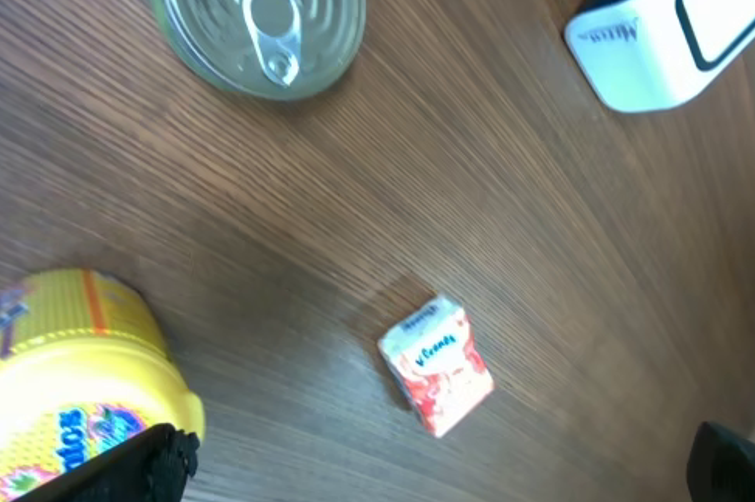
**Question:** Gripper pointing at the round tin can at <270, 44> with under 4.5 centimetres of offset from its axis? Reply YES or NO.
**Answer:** NO

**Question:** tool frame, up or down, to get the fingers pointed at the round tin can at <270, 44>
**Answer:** up

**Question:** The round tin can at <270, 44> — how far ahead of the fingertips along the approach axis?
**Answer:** 136 millimetres

